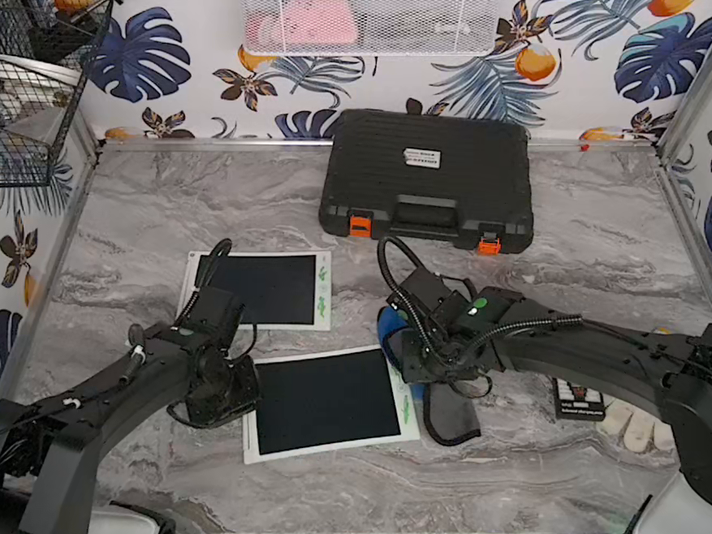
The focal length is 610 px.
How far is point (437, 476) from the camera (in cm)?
83.9
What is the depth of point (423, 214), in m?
1.067
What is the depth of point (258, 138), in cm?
128.5
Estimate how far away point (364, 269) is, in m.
1.047
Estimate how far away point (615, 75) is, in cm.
115.2
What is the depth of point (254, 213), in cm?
113.4
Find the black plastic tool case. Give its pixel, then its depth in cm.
(409, 175), 110.9 cm
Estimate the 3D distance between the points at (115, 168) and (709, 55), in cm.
113.9
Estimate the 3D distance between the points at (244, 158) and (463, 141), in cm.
44.0
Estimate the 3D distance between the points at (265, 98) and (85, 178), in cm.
41.3
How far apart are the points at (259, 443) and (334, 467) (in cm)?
11.2
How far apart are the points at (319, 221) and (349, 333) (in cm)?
21.3
